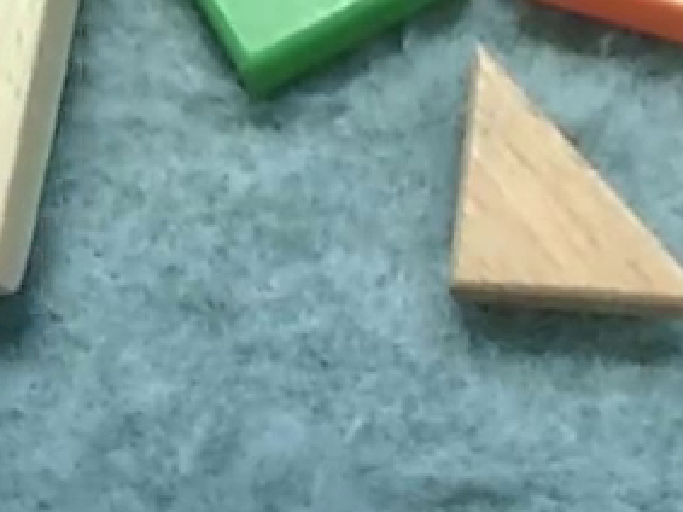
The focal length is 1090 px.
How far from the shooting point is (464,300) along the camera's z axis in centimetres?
15.1

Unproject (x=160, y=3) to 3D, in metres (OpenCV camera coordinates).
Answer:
(-0.026, -0.037, 0.170)

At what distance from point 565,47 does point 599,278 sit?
1.56 inches

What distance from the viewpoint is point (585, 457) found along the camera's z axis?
142 millimetres

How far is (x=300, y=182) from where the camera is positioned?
0.521 feet

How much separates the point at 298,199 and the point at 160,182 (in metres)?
0.020

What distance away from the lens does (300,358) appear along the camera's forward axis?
0.496ft

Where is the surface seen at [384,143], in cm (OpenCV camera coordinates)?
(0.6, -1.6, 15.9)

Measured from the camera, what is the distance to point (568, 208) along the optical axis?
0.143 m

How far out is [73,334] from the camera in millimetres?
156

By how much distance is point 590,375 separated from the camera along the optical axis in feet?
0.478

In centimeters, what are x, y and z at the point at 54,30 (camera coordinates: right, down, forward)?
(-4.0, -3.1, 16.4)

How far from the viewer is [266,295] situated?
15.4 cm

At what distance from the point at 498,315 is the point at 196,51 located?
0.195 ft

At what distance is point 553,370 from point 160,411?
0.054 meters

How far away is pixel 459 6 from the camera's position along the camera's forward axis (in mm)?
165

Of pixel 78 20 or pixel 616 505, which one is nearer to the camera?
pixel 616 505

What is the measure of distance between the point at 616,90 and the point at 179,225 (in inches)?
2.59

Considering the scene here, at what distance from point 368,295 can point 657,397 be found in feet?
0.139

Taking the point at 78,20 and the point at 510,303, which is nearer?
the point at 510,303
